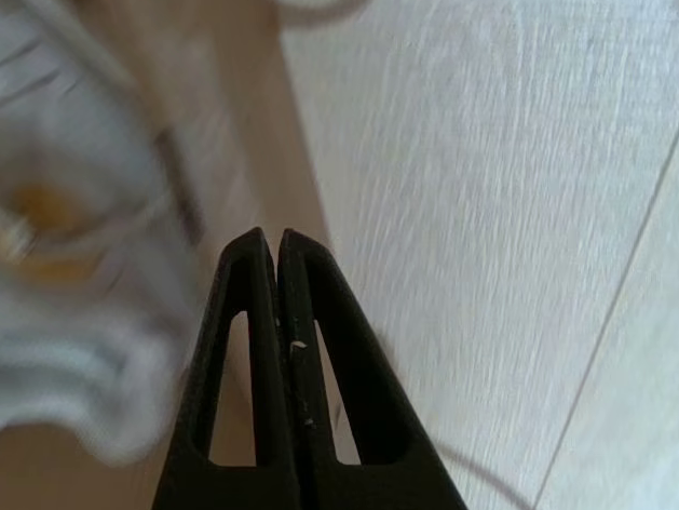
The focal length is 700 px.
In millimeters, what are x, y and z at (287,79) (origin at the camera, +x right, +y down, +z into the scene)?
(-20, -64, 256)

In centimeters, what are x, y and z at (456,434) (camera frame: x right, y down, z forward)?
(6.0, 9.7, 38.7)

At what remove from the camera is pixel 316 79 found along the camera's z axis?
255mm

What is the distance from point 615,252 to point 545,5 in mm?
110

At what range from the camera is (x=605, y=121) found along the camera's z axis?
262 millimetres

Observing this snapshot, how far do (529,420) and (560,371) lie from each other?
1.59 inches

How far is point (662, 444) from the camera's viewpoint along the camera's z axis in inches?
14.92

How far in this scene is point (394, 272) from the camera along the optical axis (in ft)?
1.032

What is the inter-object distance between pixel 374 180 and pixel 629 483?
23.9 centimetres

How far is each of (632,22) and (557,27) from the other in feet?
0.071

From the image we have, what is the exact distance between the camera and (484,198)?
0.286 metres

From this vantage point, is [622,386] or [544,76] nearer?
[544,76]

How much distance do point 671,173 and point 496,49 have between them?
0.272ft

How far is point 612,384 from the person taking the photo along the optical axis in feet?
1.153

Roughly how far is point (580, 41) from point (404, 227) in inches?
3.70

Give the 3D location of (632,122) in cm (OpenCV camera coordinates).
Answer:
(9.9, -4.5, 26.2)

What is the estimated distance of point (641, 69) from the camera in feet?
0.818

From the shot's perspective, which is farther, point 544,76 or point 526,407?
point 526,407

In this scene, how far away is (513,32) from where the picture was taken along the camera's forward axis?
24.2 cm

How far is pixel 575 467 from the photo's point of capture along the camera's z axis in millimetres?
397
